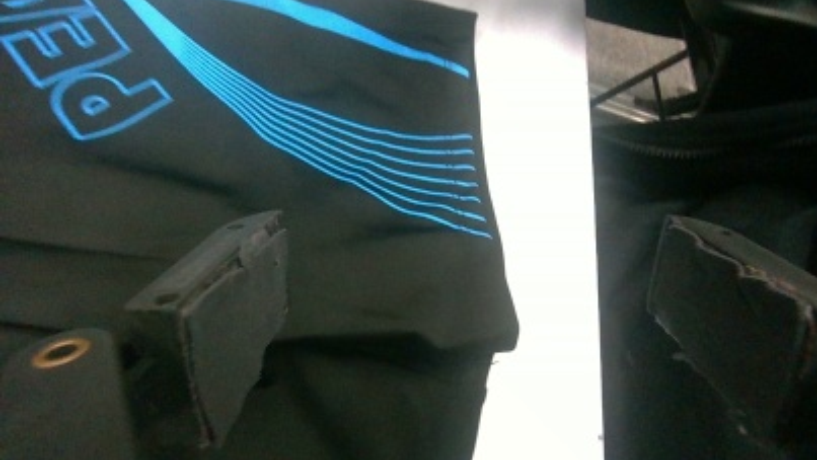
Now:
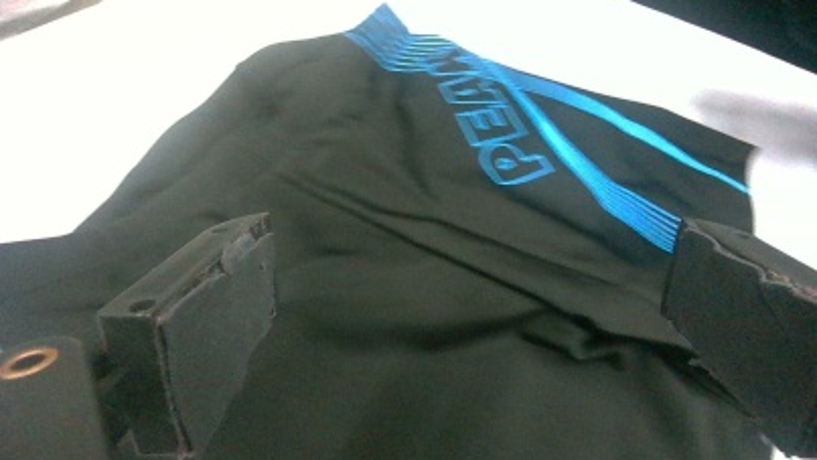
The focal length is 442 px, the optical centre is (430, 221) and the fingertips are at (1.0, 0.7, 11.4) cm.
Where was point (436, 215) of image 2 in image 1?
out of view
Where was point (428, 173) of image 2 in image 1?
out of view
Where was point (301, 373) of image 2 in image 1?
out of view
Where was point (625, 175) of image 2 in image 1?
[301, 83]
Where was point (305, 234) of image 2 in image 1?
out of view
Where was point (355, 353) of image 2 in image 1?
out of view
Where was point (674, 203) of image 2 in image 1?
[369, 109]
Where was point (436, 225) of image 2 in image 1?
out of view
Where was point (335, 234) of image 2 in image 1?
out of view
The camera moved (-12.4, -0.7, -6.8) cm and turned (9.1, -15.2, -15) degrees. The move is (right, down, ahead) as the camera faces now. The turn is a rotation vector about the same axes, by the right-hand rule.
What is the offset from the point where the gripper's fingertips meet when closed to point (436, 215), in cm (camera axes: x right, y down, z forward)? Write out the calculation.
Same point in image 1: out of view, so can't triangulate
Estimated depth: about 25.1 cm
Right of the camera = (x - centre x) * depth / focal length = (436 - 430) * 25.1 / 442 = 0.3 cm
Down from the camera = (y - centre y) * depth / focal length = (215 - 221) * 25.1 / 442 = -0.3 cm
From the fingertips = (right, down, depth) - fingertips = (0.3, -0.3, 25.1) - (1.0, 0.7, 11.4) = (-0.7, -1.0, 13.7) cm
Between the fingers? no
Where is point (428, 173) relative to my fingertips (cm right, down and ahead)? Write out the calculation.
Same point in image 1: out of view, so can't triangulate
Estimated depth: about 27.1 cm
Right of the camera = (x - centre x) * depth / focal length = (428 - 430) * 27.1 / 442 = -0.1 cm
Down from the camera = (y - centre y) * depth / focal length = (173 - 221) * 27.1 / 442 = -2.9 cm
From the fingertips = (right, down, depth) - fingertips = (-0.1, -2.9, 27.1) - (1.0, 0.7, 11.4) = (-1.1, -3.6, 15.7) cm
Between the fingers? no
